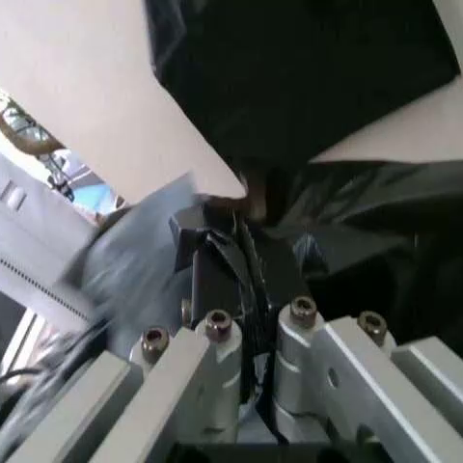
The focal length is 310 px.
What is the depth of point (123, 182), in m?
0.791
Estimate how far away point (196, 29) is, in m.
0.400
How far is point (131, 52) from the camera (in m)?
0.523
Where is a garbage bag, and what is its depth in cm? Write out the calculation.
Position in the image: (276, 79)
Endpoints: (162, 84), (442, 84)
Size in the image = 442 - 162 = 280 px
Actual size ~ 35.6 cm
Depth = focal length * actual size / size in the image = 310 * 35.6 / 280 = 39.4 cm
